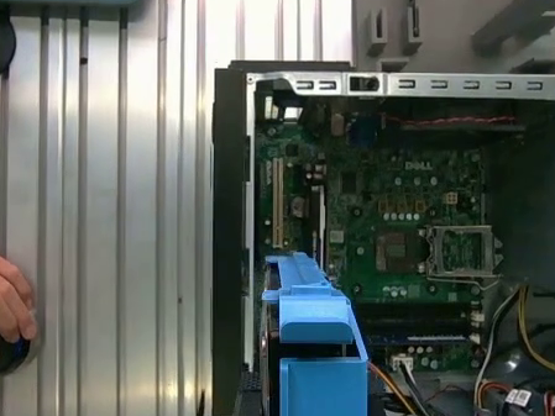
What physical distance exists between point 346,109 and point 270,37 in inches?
5.64

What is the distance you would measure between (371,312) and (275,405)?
0.371 m

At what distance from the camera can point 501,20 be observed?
0.442 metres

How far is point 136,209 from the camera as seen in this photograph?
0.495 meters

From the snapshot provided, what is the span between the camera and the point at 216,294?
0.320 metres

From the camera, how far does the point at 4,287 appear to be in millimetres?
440

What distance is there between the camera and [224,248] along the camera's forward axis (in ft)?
1.053

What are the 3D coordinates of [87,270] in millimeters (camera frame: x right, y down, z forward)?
(-192, 64, 492)

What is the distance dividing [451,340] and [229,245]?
0.269m

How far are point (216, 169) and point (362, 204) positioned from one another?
0.669ft

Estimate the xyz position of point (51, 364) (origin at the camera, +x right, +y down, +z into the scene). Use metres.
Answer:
(-0.227, 0.158, 0.488)

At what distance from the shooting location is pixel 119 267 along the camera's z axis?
0.493 m

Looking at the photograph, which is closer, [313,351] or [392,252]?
[313,351]

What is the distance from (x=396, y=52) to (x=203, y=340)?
0.351m

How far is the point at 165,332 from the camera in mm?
493

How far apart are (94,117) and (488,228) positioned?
40.3cm

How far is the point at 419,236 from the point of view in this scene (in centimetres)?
48.3

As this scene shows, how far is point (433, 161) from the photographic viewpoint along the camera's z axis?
486 mm

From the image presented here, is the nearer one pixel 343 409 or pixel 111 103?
pixel 343 409

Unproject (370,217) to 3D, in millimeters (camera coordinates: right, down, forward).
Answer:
(91, 10, 482)
